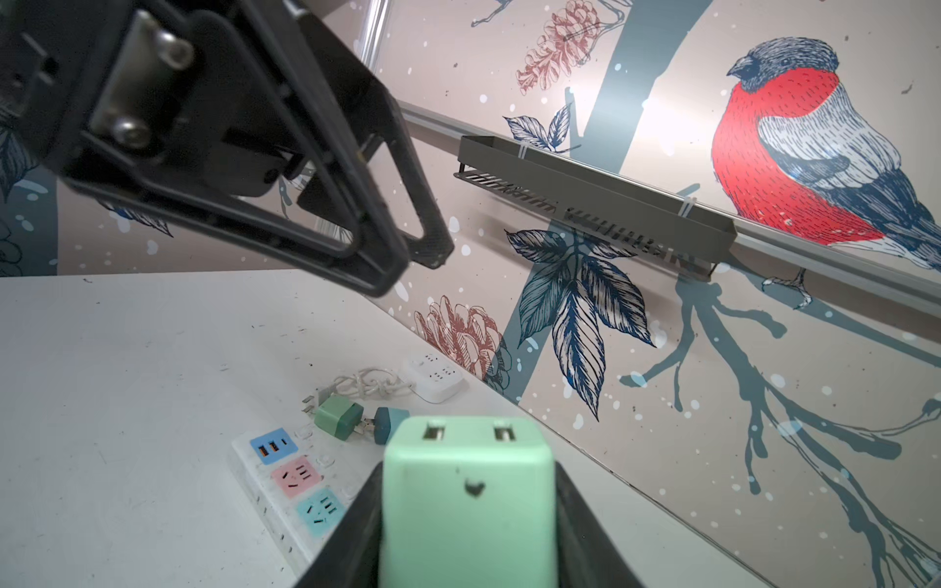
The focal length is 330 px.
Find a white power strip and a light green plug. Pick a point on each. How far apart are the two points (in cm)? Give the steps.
White power strip: at (299, 482), depth ≈ 31.3 cm
Light green plug: at (468, 470), depth ≈ 7.3 cm
Gap across the image ≈ 21.0 cm
Depth gap = 31.3 − 7.3 = 24.0 cm
Total distance = √(gap across the image² + depth gap²) = √(21.0² + 24.0²) = 31.9 cm
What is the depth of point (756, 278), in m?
0.50
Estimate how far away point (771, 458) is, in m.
0.50
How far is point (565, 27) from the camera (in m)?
0.60
